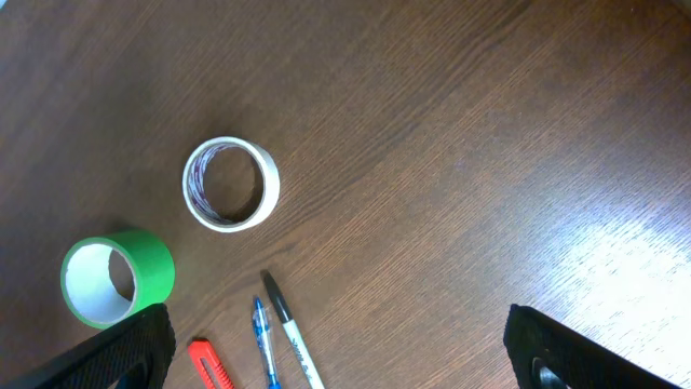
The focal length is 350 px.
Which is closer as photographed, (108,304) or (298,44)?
(298,44)

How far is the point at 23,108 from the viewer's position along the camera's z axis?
0.395m

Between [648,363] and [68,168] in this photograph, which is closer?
[648,363]

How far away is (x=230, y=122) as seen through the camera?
352 mm

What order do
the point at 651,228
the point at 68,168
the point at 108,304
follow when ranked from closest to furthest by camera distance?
the point at 651,228 < the point at 108,304 < the point at 68,168

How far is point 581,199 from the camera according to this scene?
30.0 centimetres

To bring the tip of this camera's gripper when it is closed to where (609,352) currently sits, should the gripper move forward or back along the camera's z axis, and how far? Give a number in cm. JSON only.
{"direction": "back", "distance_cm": 2.8}

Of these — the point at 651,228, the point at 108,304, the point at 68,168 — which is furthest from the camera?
the point at 68,168

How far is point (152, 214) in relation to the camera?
14.68 inches

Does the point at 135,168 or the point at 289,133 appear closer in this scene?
the point at 289,133

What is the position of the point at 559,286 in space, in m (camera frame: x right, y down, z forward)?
(0.192, 0.083, 0.307)

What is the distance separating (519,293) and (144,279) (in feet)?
1.139

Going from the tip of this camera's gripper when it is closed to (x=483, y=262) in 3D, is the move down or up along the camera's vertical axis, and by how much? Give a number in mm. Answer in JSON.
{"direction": "down", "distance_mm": 27}

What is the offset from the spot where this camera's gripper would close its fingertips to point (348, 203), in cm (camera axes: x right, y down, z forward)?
(0.6, -2.5, 24.1)

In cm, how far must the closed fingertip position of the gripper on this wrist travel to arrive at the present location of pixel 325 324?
26.9

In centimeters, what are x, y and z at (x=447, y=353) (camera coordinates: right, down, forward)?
(9.9, 15.0, 32.7)

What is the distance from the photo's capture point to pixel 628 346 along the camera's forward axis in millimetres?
300

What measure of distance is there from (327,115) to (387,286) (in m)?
0.173

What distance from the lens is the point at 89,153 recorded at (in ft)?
1.257

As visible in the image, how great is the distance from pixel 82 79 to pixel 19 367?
0.348 metres

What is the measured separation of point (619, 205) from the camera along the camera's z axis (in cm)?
29.5

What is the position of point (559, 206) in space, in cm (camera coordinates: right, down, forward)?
(19.0, 1.2, 30.3)

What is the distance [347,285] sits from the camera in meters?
0.340

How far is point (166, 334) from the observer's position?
0.301 ft

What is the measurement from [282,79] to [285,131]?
0.165 feet

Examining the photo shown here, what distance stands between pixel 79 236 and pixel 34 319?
0.121 meters

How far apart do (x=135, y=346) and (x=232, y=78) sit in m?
0.317
